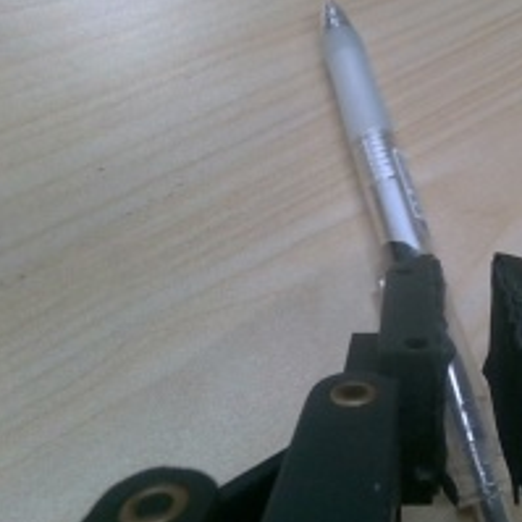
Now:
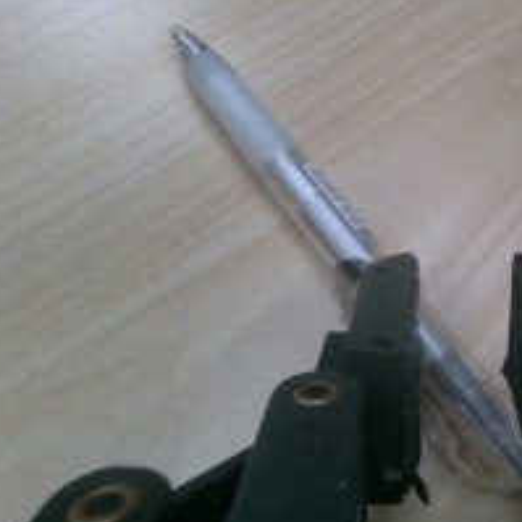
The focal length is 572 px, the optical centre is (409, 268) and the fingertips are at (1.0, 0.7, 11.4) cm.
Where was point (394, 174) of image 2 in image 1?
[497, 164]
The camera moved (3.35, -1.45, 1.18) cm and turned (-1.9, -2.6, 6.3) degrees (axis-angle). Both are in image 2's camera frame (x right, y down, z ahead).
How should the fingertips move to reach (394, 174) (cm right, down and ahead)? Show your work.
Match in image 1: (497, 164)
Lens distortion: small
With the camera's turn undone = (497, 164) rotated by (1.9, 2.6, -6.3) degrees = (511, 133)
Shift in x = 511 - 394 = 117 px
Pixels from centre = 511 - 409 = 102 px
Depth = (focal length · move right - pixels from centre · move ahead) / shift = (572 · 3.35 - 102 · 1.18) / 117 = (1916.2 - 120.36) / 117 = 1795.84 / 117 = 15.3 cm
Right of the camera = (x - centre x) · depth / focal length = (394 - 409) · 15.3 / 572 = -0.4 cm
Down from the camera = (y - centre y) · depth / focal length = (174 - 268) · 15.3 / 572 = -2.5 cm
From the fingertips = (right, down, depth) - fingertips = (-0.4, -2.5, 15.3) - (1.0, 0.7, 11.4) = (-1.4, -3.2, 3.9) cm
Would closing now pinch that exact spot? no
